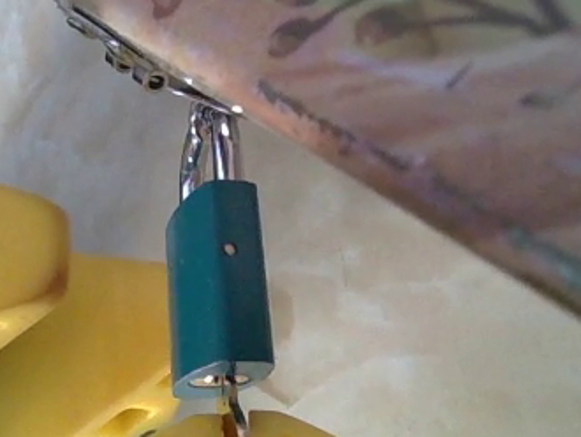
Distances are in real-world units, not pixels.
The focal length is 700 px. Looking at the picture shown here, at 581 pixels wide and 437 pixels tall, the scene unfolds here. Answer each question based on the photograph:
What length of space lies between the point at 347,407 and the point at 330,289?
0.083 feet

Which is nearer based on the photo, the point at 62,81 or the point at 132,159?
the point at 132,159

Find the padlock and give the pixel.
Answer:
[217, 282]

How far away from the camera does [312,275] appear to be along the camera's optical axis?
0.159m

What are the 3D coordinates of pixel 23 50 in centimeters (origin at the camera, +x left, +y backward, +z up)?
(13.1, -32.6, 8.3)

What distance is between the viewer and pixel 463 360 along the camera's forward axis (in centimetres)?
12.8

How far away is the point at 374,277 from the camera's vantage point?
0.481 ft

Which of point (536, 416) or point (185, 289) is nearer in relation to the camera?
point (185, 289)

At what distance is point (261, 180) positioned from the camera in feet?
0.585

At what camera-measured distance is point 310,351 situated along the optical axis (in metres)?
0.154

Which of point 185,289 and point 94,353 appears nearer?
point 185,289

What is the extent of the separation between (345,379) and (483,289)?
0.035 m

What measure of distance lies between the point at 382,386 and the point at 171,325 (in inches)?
2.31

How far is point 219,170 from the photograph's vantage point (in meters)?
0.095

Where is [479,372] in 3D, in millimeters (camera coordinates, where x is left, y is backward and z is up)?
(-33, -126, -27)

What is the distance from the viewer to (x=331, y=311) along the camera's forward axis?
0.153m

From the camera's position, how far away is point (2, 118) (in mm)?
325
